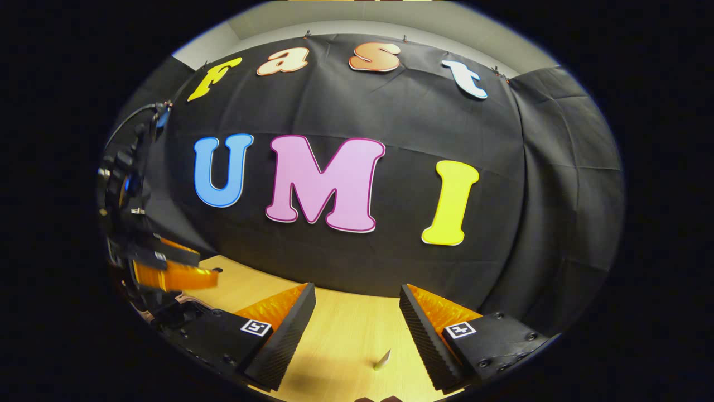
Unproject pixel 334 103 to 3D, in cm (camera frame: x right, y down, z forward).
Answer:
(-7.6, -37.5, 47.9)

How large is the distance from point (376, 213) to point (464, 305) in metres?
0.627

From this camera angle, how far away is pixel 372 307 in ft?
1.700

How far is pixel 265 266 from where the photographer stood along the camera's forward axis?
616mm

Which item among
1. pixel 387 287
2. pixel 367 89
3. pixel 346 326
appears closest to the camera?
pixel 346 326

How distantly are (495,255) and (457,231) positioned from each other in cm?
24.5

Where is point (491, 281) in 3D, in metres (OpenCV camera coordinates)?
(0.562, 0.359, 0.528)

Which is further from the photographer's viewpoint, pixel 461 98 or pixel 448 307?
pixel 461 98

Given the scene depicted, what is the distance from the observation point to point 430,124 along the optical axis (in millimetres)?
473

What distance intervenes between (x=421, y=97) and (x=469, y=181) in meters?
0.358

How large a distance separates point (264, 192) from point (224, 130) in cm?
35.2

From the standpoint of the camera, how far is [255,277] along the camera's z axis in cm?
60.5

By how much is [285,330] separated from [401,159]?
50.9 cm

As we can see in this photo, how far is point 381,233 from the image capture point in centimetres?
52.3

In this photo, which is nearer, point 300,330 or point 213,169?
point 300,330

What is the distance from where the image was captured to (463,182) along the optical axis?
1.594 feet

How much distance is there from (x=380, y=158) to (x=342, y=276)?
0.455m

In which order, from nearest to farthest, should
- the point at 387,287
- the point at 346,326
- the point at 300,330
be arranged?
the point at 300,330
the point at 346,326
the point at 387,287

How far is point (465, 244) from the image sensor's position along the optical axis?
1.689 feet

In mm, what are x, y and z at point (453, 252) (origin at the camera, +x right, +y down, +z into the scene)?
(325, 179, 522)

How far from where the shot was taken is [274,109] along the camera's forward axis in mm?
484

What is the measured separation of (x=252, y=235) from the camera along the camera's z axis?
564 millimetres
